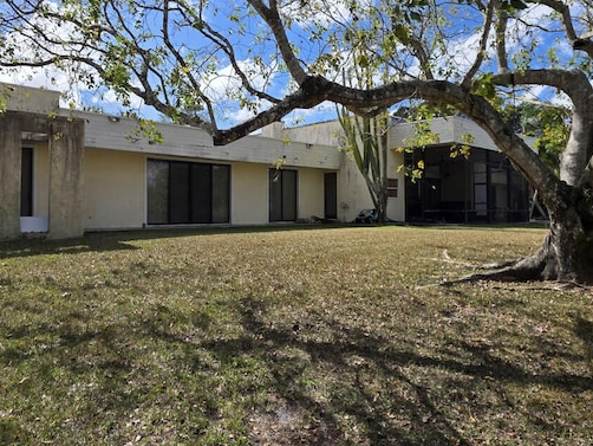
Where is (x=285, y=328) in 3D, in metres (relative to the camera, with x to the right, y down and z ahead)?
(-0.11, 1.01, 4.55)

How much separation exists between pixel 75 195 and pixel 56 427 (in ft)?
33.1

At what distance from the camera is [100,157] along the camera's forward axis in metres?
15.0

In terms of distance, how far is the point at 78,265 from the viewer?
7351 mm

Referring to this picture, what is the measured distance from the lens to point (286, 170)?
67.1 ft

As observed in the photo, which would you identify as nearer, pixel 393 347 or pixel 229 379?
pixel 229 379

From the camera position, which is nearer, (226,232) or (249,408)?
(249,408)

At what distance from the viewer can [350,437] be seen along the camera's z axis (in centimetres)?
273

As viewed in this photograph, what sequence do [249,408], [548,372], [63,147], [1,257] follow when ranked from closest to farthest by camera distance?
[249,408], [548,372], [1,257], [63,147]

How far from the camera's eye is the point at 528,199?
24405 millimetres

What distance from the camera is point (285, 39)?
525 cm

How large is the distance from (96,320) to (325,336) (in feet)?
7.41

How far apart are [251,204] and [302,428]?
16.3 metres

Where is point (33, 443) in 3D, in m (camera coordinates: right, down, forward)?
(-1.44, 1.20, 2.61)

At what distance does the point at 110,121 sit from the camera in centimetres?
1415

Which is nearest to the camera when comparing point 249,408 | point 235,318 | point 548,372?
point 249,408

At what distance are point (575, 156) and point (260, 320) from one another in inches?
202

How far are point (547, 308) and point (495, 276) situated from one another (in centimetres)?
148

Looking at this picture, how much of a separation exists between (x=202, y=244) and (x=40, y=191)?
599 centimetres

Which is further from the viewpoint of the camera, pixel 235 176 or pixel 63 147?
pixel 235 176

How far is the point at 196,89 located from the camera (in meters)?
6.37

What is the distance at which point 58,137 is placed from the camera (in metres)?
11.0

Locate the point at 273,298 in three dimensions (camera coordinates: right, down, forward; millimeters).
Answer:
(-277, 903, 5631)
